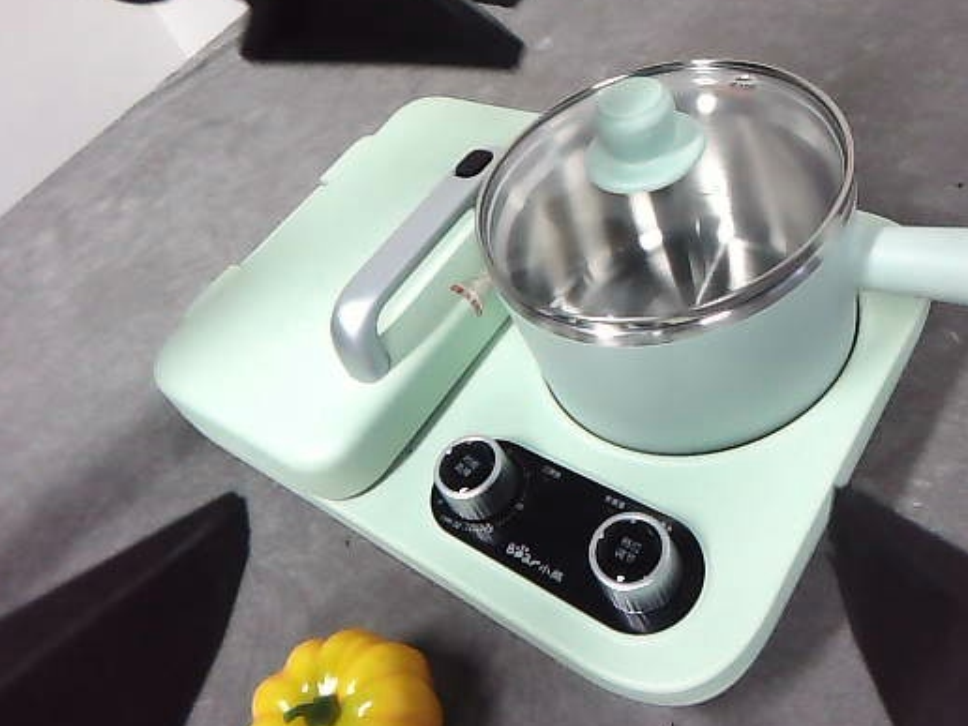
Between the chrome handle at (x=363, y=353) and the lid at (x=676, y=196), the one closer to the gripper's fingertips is the lid.
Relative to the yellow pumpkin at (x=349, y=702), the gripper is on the right.
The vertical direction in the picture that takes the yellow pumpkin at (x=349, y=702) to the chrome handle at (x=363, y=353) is up.
